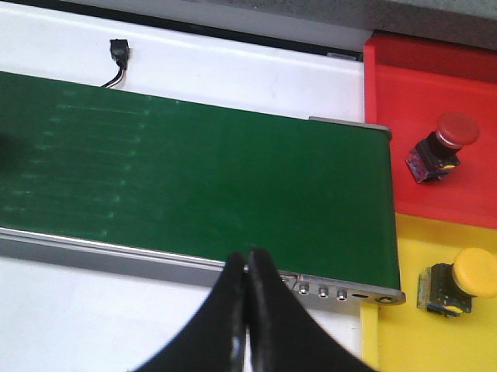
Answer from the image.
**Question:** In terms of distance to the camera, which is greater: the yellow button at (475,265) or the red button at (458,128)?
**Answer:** The red button is the more distant one.

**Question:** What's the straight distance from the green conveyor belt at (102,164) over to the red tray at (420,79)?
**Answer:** About 40.4 cm, straight-line.

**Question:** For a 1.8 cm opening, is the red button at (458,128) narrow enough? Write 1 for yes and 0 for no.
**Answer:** 0

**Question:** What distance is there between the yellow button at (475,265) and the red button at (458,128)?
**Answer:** Approximately 13.4 cm.

